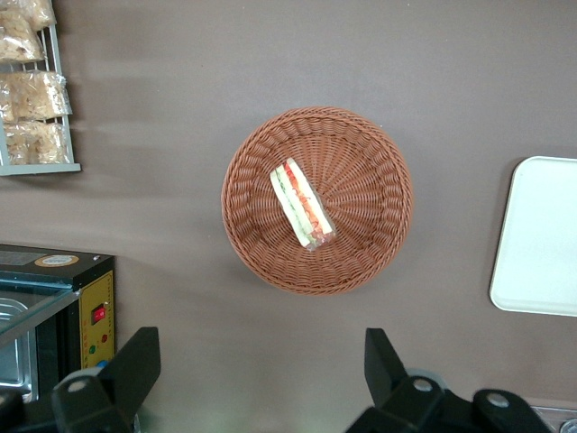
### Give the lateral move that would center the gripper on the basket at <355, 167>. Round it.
Right 12 cm

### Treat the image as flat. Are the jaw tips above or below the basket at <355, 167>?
Below

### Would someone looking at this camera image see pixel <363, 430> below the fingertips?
Yes

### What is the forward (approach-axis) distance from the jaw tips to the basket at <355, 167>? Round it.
Roughly 42 cm

